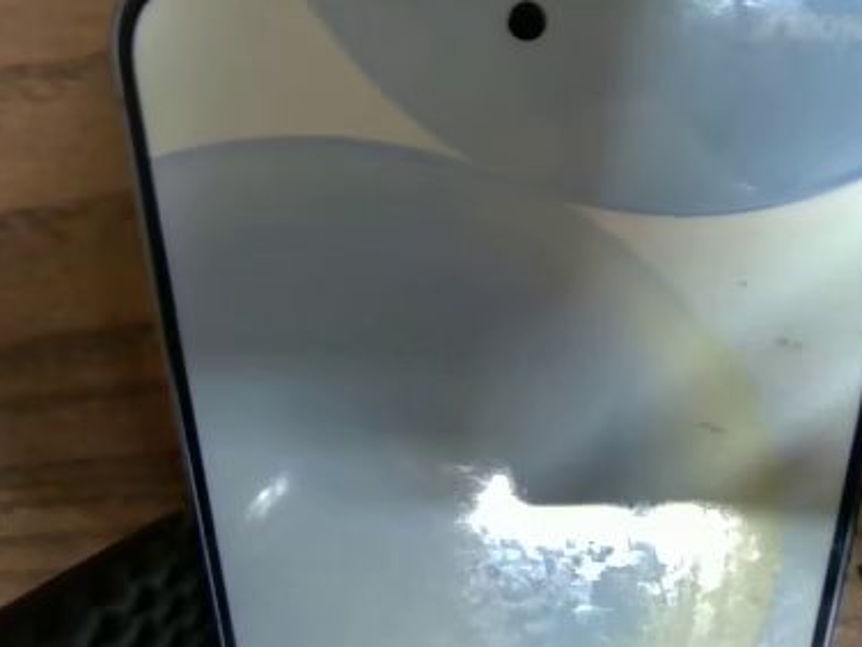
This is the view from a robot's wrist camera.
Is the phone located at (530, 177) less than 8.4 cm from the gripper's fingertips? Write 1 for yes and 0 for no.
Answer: 1
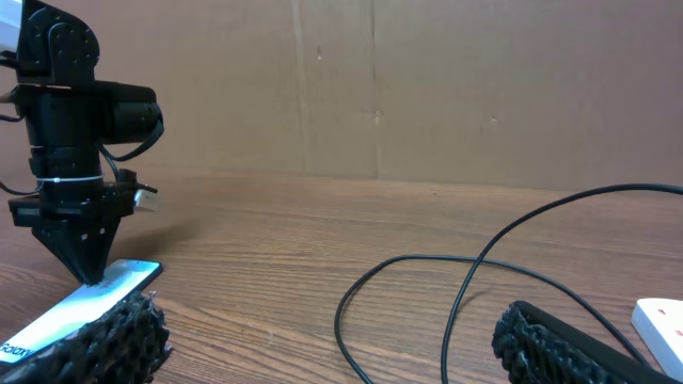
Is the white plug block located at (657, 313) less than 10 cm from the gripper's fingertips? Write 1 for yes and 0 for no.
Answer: 0
